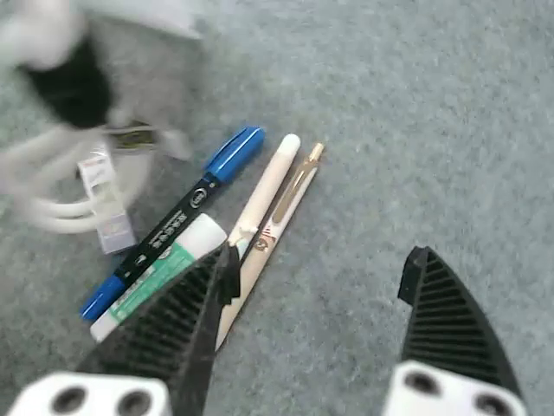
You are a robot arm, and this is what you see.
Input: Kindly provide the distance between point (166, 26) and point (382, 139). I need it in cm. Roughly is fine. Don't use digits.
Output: Fifteen centimetres.
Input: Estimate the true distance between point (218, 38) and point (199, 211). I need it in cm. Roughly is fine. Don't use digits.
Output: Eleven centimetres.
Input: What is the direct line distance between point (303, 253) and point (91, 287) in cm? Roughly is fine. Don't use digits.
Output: Twelve centimetres.
